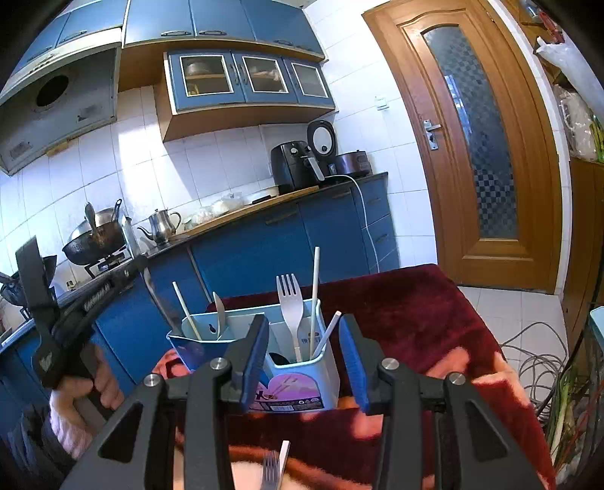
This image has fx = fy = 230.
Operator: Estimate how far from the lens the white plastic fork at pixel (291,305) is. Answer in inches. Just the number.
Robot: 9.5
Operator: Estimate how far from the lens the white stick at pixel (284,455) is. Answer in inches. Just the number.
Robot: 6.5
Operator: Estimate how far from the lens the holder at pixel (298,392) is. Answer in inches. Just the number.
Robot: 8.3
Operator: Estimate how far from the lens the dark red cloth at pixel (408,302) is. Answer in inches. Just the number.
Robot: 14.2
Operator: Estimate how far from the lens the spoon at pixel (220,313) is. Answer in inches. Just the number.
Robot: 10.1
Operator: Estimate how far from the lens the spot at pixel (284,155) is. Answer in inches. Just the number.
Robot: 43.5
